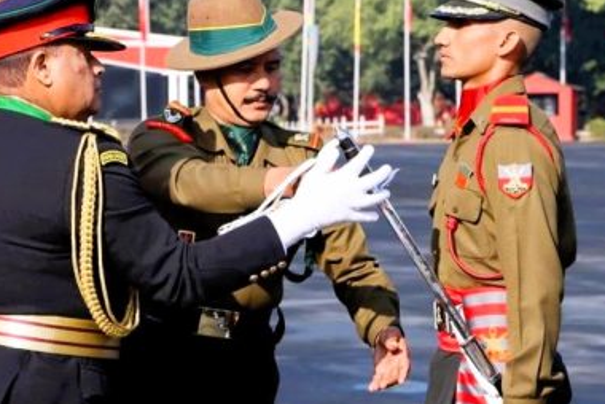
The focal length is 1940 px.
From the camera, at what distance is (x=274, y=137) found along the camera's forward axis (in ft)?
20.6

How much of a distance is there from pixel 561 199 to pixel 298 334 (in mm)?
8970

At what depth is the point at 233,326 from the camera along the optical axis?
6007 mm

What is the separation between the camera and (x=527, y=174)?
17.7ft

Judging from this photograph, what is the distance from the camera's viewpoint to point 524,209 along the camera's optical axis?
5.34 metres

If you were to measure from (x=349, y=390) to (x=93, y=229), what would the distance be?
728cm

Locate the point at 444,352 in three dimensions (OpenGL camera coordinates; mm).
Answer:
(417, -441, -5691)

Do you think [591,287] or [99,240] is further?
[591,287]

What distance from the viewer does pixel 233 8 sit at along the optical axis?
608cm

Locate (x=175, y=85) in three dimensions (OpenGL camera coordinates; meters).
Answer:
(-4.18, 3.87, -64.07)

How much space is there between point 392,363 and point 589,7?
225ft

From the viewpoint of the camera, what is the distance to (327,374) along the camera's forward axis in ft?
41.0

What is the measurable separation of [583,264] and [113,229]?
15.1 metres

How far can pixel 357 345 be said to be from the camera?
13.8 m

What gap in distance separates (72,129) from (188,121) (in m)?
1.40

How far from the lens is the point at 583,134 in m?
74.7

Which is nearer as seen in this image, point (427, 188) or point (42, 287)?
point (42, 287)

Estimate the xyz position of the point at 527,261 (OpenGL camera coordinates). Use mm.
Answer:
(614, -163, -5301)

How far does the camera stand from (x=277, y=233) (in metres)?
4.87

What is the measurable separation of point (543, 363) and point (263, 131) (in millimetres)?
1438

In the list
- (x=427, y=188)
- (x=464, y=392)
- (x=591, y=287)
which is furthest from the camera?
(x=427, y=188)

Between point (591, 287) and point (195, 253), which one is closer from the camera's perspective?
point (195, 253)

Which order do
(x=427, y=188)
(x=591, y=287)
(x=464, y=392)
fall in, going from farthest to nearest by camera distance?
1. (x=427, y=188)
2. (x=591, y=287)
3. (x=464, y=392)
